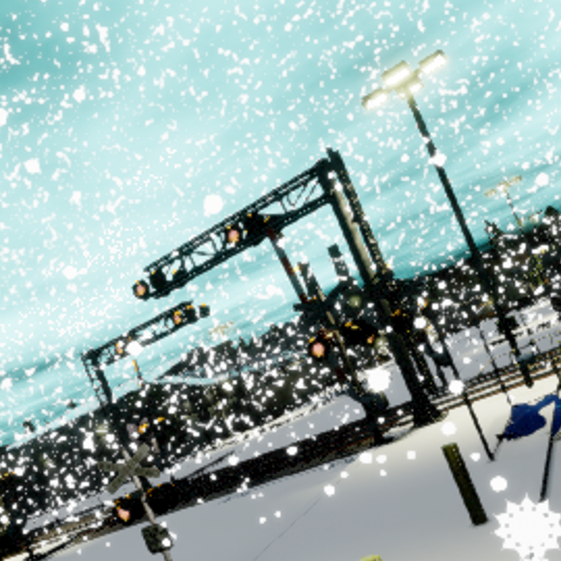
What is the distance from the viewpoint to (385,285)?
21.5 metres

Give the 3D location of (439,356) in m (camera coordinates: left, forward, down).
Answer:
(-6.78, 30.72, 3.67)

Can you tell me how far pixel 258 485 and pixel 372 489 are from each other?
10398 mm

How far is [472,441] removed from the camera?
15.6m

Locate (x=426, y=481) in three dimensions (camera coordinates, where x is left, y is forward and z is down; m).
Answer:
(-2.84, 13.22, 4.05)

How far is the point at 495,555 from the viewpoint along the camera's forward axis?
7867 millimetres

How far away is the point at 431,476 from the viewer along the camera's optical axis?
13.5m

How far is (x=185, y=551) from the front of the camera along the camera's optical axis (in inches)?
640

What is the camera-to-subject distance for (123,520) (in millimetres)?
9408

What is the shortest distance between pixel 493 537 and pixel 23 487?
72363 millimetres

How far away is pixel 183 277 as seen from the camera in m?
24.0

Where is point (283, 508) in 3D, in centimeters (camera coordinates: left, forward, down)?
(-8, 1740, 622)

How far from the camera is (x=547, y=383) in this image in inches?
799

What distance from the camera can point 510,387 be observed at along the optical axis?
22.0m
